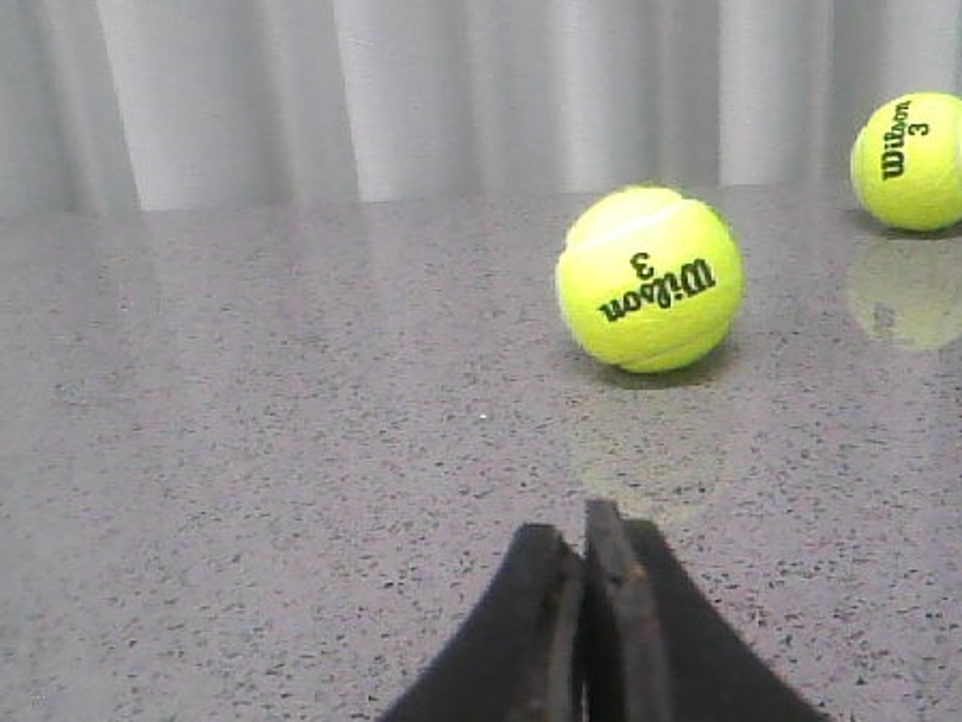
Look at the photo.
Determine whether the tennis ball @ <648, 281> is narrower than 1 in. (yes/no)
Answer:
No
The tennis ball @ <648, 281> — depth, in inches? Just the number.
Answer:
14.1
